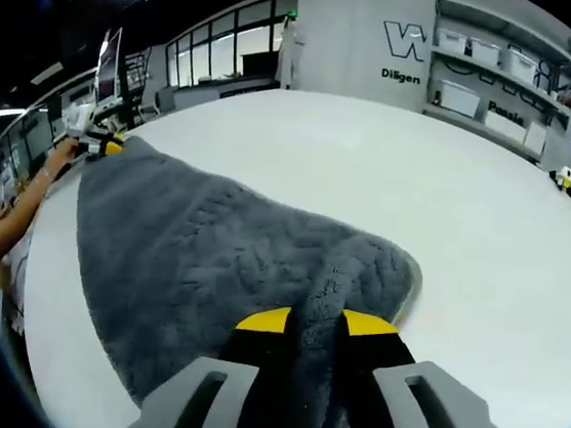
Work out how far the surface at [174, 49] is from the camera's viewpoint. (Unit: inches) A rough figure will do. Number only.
180

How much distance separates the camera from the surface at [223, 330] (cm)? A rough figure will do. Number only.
10

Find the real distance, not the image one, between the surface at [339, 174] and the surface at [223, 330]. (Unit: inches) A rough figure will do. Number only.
9

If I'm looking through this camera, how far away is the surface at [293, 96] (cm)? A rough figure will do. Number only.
82

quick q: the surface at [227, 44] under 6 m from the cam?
Yes

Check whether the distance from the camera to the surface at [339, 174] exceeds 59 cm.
No

